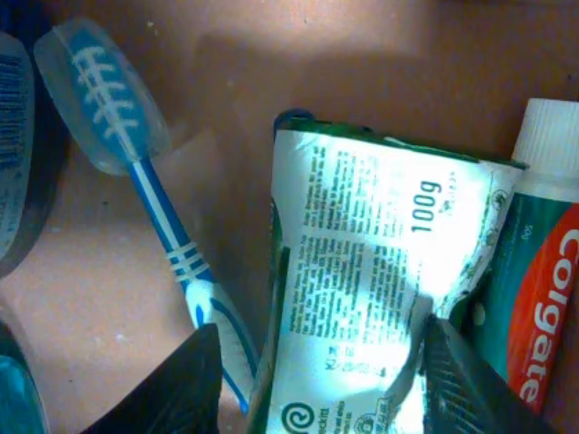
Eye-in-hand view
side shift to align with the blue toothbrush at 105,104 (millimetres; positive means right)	-46
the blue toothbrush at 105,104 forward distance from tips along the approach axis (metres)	0.029
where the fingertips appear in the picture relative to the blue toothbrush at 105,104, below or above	below
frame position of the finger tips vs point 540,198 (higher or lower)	lower
